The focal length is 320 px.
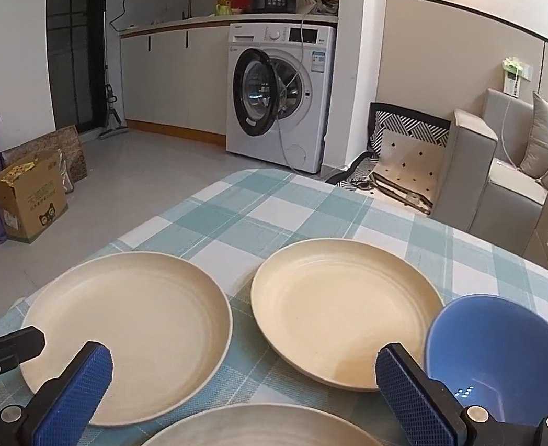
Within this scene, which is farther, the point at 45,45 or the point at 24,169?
the point at 45,45

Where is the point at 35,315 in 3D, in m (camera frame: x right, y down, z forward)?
(-0.226, 0.083, 0.234)

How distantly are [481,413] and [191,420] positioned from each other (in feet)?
0.57

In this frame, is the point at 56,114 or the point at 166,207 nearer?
the point at 166,207

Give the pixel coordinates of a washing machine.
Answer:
[282, 99]

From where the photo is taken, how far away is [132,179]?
1.65 m

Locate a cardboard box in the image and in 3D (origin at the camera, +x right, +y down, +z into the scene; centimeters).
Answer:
(31,198), at (-99.4, -13.0, 104.8)

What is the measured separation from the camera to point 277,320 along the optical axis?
0.935 ft

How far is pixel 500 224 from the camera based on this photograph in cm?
113.7

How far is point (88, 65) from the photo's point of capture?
2022mm

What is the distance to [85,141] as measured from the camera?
223.0cm

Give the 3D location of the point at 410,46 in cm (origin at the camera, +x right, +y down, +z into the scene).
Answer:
(86.8, -111.4, 166.3)

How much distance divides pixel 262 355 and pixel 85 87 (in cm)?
265.0

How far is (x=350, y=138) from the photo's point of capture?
165.5 cm

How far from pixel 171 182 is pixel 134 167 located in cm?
36.3

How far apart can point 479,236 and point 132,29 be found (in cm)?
270.3

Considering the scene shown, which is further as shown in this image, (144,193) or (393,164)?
(393,164)

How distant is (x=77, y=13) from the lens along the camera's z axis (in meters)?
1.73

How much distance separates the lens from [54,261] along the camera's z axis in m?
1.00
